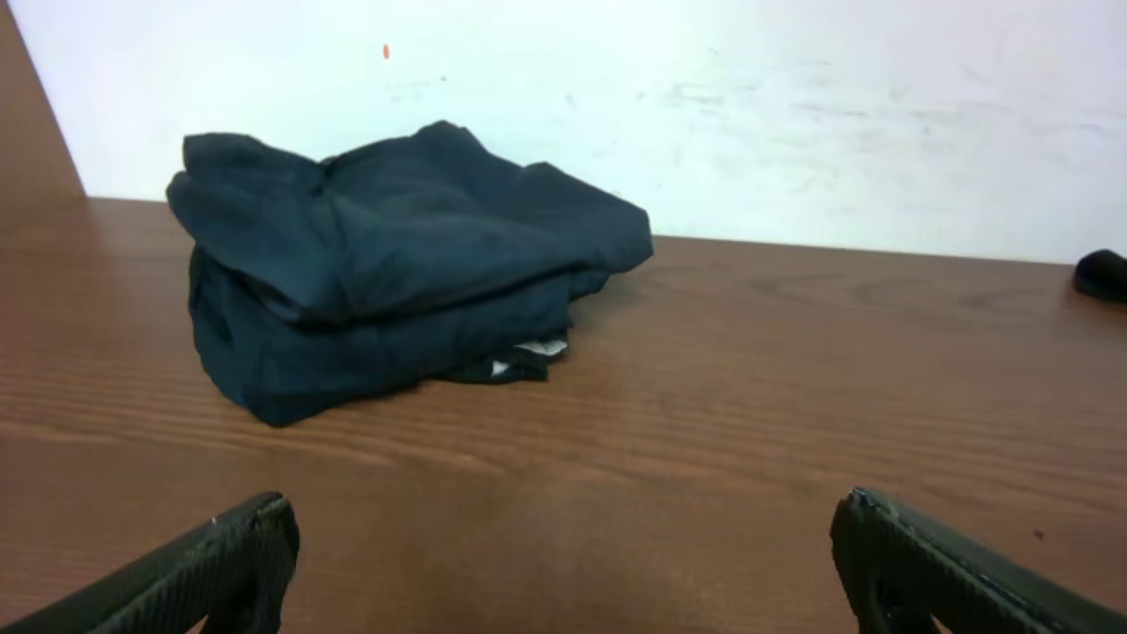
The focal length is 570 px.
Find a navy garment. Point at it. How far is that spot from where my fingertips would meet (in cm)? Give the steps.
Where the fingertips would meet: pixel (561, 520), depth: about 9.5 cm
Navy garment: pixel (397, 258), depth: about 29.4 cm
Forward = object depth - fingertip depth = 29.4 - 9.5 = 19.9 cm
Right of the fingertips: about -8.7 cm
Down from the fingertips: about -6.4 cm
Total distance = sqrt(forward^2 + right^2 + down^2) = sqrt(19.9^2 + (-8.7)^2 + (-6.4)^2) = 22.6 cm
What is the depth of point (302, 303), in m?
0.28
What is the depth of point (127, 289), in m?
0.46
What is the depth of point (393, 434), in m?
0.34
